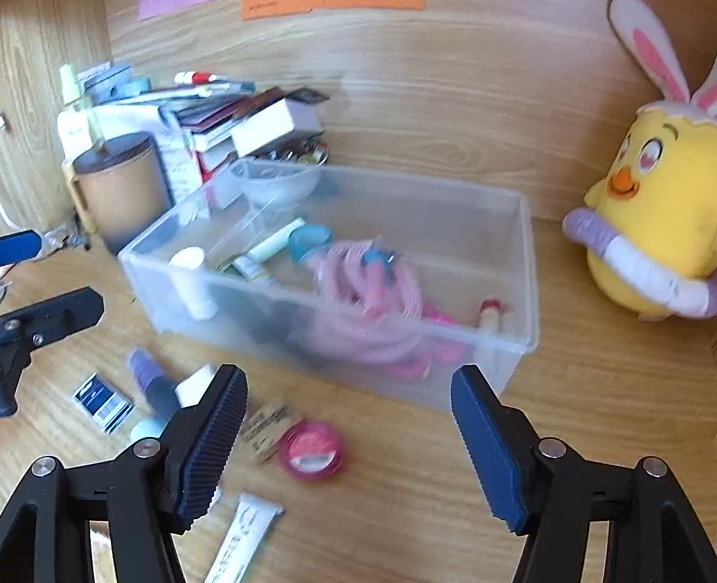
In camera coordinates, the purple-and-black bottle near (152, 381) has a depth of 20.8 cm.
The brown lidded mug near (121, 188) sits 30.0 cm from the camera.
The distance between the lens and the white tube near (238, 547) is 14.9 cm.
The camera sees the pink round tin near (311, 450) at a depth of 19.2 cm.
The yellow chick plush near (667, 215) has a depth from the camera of 19.1 cm.
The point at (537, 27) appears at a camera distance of 25.8 cm.
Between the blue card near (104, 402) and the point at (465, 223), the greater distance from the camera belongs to the point at (465, 223).
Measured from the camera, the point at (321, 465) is 18.5 cm away.
